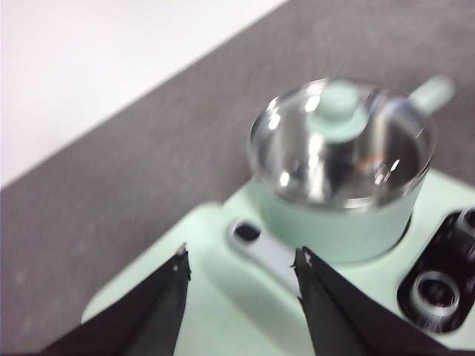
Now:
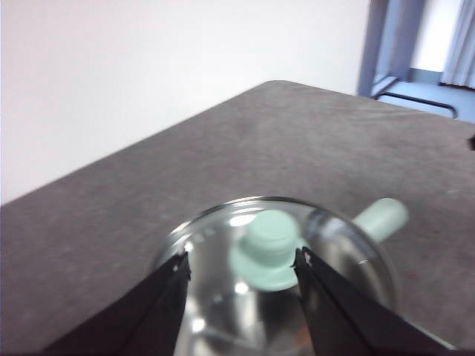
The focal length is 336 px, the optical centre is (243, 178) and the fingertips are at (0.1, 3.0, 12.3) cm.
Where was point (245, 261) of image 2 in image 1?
[320, 122]
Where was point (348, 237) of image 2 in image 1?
[400, 114]
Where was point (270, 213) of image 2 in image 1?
[337, 87]
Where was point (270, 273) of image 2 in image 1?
[340, 127]
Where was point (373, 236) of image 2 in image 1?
[422, 110]
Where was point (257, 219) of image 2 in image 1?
[327, 90]
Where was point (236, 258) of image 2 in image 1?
[313, 121]
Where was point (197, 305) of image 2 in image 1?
[283, 171]
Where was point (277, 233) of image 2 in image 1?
[344, 98]
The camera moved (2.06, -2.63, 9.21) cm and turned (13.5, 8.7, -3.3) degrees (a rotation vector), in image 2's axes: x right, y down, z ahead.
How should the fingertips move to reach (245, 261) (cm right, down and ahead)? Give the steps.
Same point in image 1: (320, 122)
Lens distortion: small
Corrected for the turn = (320, 122) rotated by (-13.5, -8.7, 3.3) degrees = (268, 205)
Shift in y = 205 - 261 = -56 px
Pixels from centre = 205 - 178 = 27 px
Depth = (focal length · move down - pixels from centre · move ahead) / shift = (336 · (-2.63) - 27 · 9.21) / (-56) = (-883.68 - 248.67) / (-56) = -1132.35 / (-56) = 20.2 cm
Right of the camera = (x - centre x) · depth / focal length = (245 - 243) · 20.2 / 336 = 0.1 cm
Down from the camera = (y - centre y) · depth / focal length = (261 - 178) · 20.2 / 336 = 5.0 cm
Offset = (right, down, depth) - fingertips = (0.1, 5.0, 20.2) - (0.1, 3.0, 12.3) = (0.0, 2.0, 7.9) cm
If I closed now, would that point be between the fingertips? no
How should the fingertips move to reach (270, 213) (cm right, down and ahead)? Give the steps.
Same point in image 1: (337, 87)
Lens distortion: small
Corrected for the turn = (337, 87) rotated by (-13.5, -8.7, 3.3) degrees = (284, 174)
Shift in y = 174 - 213 = -39 px
Pixels from centre = 174 - 178 = -4 px
Depth = (focal length · move down - pixels from centre · move ahead) / shift = (336 · (-2.63) - (-4) · 9.21) / (-39) = (-883.68 - (-36.84)) / (-39) = -846.84 / (-39) = 21.7 cm
Right of the camera = (x - centre x) · depth / focal length = (270 - 243) · 21.7 / 336 = 1.7 cm
Down from the camera = (y - centre y) · depth / focal length = (213 - 178) · 21.7 / 336 = 2.3 cm
Offset = (right, down, depth) - fingertips = (1.7, 2.3, 21.7) - (0.1, 3.0, 12.3) = (1.6, -0.7, 9.4) cm
If I closed now, would that point be between the fingertips? no
